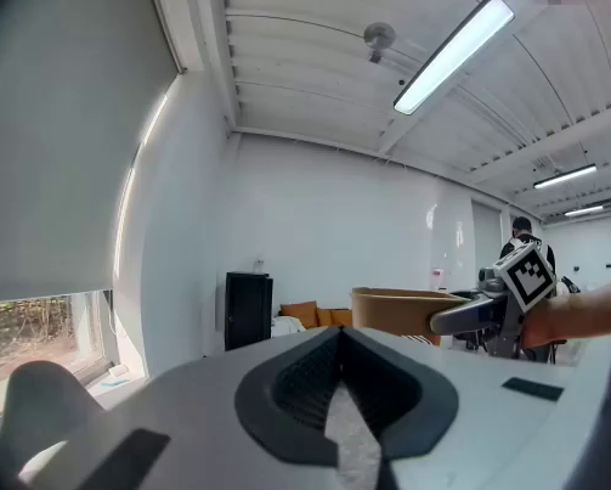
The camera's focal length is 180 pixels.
Input: Estimate the camera's range to the spot at [358, 197].
Output: The spot at [358, 197] sits 2.28 meters from the camera.
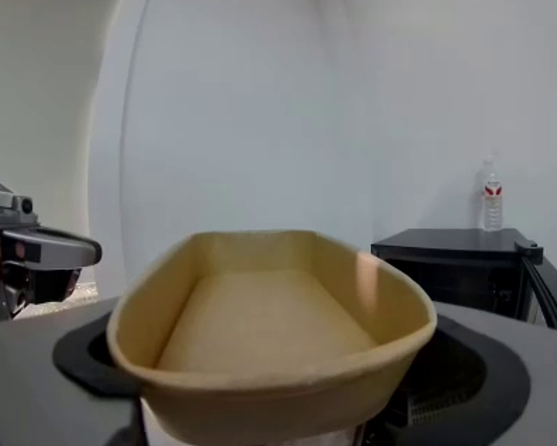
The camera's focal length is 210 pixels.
Input: Estimate the camera's range to the spot at [444, 205].
Output: The spot at [444, 205] sits 0.66 meters from the camera.
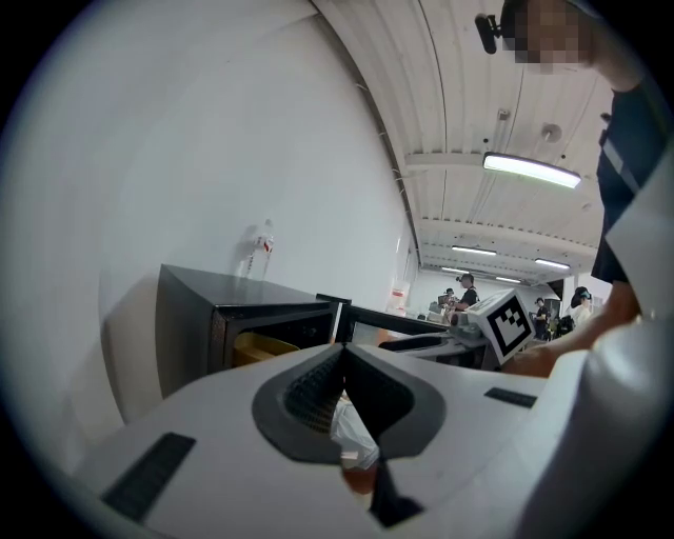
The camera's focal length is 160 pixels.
Input: Estimate the camera's range to the spot at [305, 136].
Output: The spot at [305, 136] sits 0.65 meters from the camera.
